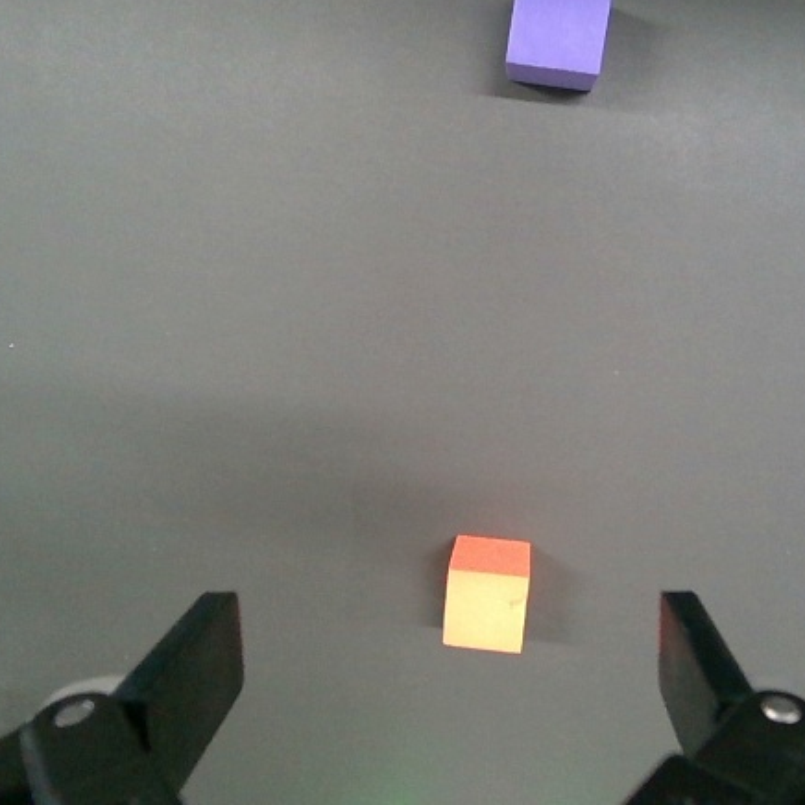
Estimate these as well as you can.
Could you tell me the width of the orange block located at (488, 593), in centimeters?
~6.1 cm
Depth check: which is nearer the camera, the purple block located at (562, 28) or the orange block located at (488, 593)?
The purple block
